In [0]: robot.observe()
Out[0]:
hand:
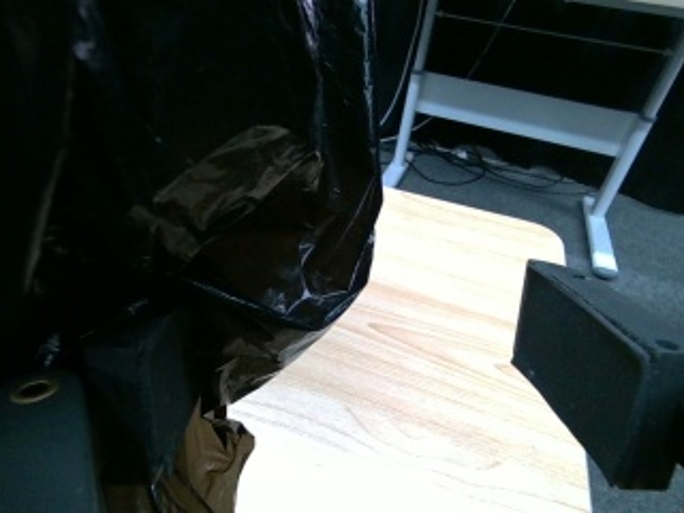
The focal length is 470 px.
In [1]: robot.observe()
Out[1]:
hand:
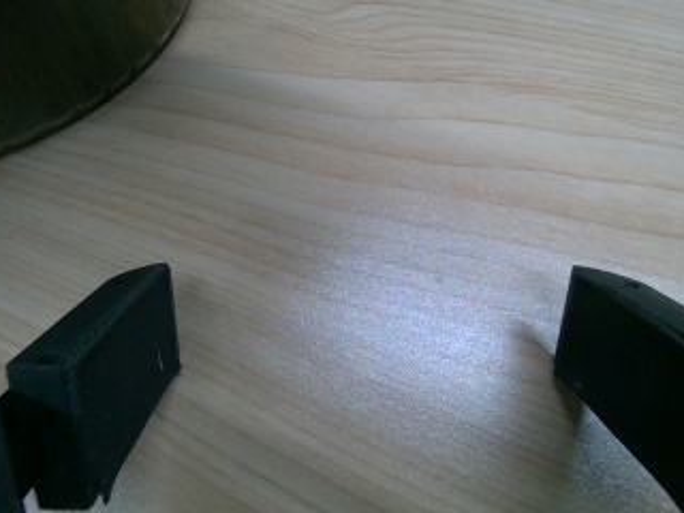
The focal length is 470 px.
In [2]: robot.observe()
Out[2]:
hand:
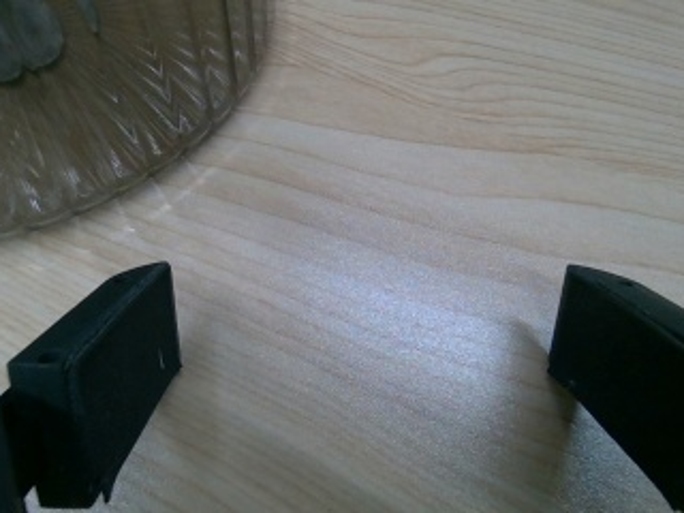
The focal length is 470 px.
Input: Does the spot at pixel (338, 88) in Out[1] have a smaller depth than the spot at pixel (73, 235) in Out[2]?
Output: No.
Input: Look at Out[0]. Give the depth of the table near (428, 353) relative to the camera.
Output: ~27cm.
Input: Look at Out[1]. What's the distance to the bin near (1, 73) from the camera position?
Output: ~11cm.
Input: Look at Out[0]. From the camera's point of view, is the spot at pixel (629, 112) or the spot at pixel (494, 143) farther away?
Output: The spot at pixel (494, 143).
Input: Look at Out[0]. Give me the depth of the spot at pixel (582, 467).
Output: ~23cm.
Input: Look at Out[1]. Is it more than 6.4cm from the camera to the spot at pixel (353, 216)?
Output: Yes.
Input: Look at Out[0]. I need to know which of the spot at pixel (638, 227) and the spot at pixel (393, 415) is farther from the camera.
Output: The spot at pixel (638, 227).
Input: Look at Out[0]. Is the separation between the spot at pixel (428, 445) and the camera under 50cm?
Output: Yes.
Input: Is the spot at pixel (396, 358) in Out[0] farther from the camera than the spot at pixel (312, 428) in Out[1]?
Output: Yes.
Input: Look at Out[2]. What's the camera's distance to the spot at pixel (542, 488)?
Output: ~9cm.
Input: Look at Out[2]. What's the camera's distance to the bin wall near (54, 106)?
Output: ~9cm.
